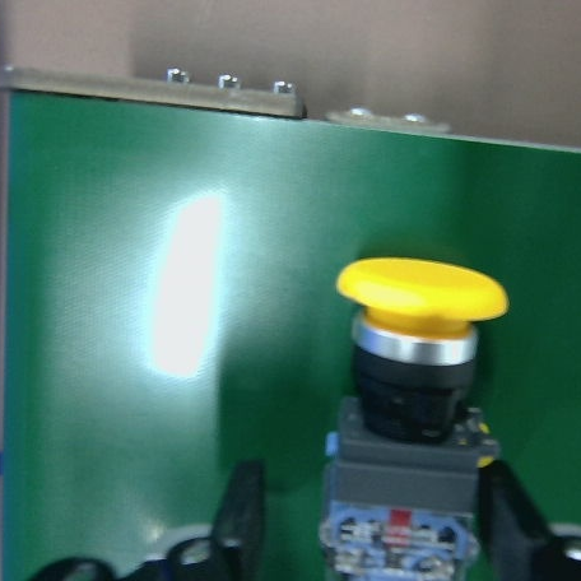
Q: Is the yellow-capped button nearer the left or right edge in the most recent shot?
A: Right.
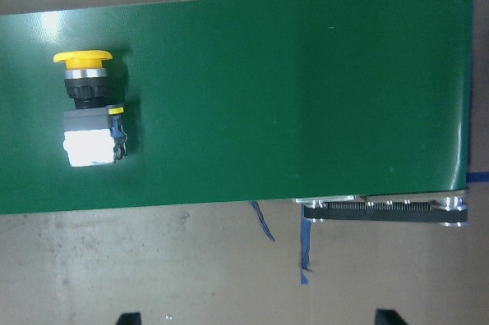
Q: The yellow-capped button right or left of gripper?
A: Left.
